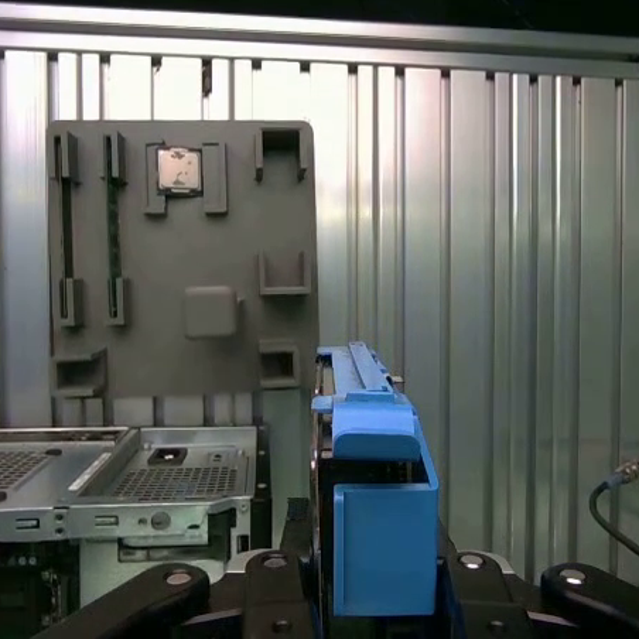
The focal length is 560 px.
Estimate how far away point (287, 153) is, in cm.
45.2
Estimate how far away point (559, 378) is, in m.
0.49
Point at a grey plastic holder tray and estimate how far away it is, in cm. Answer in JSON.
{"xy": [183, 222], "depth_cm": 44.3}
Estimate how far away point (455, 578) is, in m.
0.10
